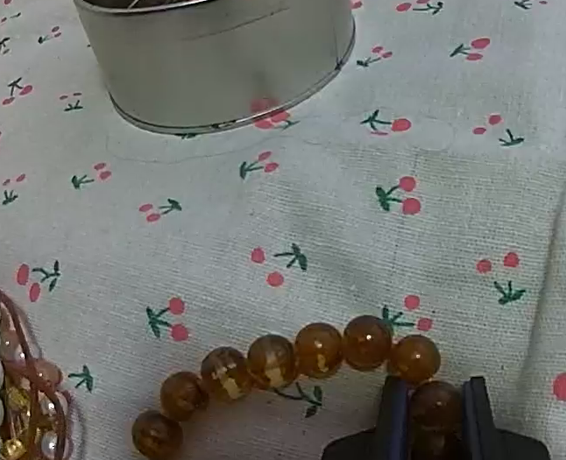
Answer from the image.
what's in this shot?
A dark gripper is at a string of amber-brown beads on a pale cherry-print cloth, with a round silver tin at the top and more beaded items at the left edge.
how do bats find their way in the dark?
Most use echolocation, making calls and listening for the echoes.
What depth would a depth sensor at the camera report for the round silver tin at (215, 16)? (in m) Tell me briefly.
0.144 m or so.
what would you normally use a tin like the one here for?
Storing small items or food.
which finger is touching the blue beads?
No blue beads there, they're amber-brown.
